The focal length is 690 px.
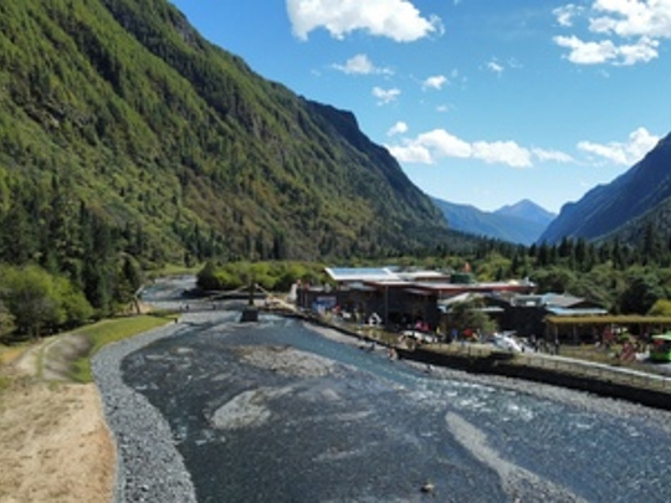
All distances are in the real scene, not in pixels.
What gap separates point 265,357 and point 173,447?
33.8 metres

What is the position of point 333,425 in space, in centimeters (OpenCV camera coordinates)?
(-10, 1170, 4656)

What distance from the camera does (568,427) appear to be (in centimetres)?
4509

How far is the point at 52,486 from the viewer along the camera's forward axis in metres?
33.1

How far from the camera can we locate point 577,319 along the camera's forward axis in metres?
74.5

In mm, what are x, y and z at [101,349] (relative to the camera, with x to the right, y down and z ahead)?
(-26278, 11056, 79521)

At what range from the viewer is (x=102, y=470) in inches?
1423

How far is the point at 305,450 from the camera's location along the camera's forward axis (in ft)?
134

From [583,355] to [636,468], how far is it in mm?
29686

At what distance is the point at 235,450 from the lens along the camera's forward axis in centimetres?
4146

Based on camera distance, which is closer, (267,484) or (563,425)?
(267,484)

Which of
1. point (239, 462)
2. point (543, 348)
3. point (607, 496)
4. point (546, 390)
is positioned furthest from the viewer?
point (543, 348)

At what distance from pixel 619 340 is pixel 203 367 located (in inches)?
1680

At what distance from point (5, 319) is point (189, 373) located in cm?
1855

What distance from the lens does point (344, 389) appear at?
58148 millimetres

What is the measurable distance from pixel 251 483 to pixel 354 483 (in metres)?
5.26

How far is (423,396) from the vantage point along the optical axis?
55.1 metres

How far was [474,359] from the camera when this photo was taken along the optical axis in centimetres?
6644

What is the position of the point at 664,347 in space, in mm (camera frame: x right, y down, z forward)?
(29033, 8465, 59498)

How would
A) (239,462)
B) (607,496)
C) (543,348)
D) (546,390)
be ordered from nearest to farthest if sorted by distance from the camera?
1. (607,496)
2. (239,462)
3. (546,390)
4. (543,348)

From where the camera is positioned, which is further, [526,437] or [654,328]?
[654,328]

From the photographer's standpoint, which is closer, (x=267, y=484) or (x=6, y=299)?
(x=267, y=484)

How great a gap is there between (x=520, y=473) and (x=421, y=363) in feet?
116
